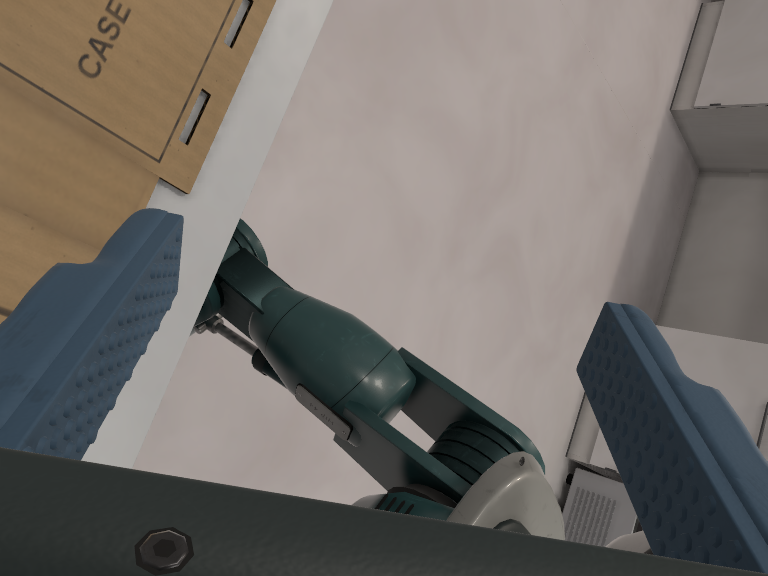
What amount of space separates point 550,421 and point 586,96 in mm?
1205

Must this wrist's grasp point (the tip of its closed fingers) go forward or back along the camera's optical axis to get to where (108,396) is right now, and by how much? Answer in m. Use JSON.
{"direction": "back", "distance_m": 0.040}

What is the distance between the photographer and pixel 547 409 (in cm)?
250.5

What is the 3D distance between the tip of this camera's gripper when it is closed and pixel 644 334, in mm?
55

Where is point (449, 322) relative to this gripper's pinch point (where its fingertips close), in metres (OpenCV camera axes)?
(0.191, 0.100, 1.815)

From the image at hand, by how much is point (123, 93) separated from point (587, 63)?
2.39m

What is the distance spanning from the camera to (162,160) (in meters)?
0.26

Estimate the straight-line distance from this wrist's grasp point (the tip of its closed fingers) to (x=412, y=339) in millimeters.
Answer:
1704

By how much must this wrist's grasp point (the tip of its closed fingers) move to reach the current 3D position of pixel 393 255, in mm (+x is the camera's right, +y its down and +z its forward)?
(23, -87, 1590)

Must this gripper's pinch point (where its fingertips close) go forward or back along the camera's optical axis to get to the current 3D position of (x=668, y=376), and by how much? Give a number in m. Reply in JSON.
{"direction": "back", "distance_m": 0.026}

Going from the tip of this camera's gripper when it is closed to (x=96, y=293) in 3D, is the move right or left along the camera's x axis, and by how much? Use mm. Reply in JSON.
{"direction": "left", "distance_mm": 48}

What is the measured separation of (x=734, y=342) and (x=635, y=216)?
2.261 ft

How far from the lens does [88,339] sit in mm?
99

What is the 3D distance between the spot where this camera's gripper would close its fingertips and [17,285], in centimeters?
14.9

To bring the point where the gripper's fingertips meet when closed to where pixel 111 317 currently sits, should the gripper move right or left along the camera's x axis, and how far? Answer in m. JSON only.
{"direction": "left", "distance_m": 0.045}

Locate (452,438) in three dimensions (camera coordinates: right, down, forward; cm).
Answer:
(7.2, 15.8, 70.4)

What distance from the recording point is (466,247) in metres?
1.98

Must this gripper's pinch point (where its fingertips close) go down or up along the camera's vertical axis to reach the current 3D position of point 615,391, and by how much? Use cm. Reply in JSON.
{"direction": "down", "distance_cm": 1.9}

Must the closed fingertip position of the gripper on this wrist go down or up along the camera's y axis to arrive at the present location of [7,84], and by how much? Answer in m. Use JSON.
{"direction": "up", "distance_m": 0.069}

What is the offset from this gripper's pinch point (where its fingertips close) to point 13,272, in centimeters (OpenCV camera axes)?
(-12.8, -0.7, 7.6)
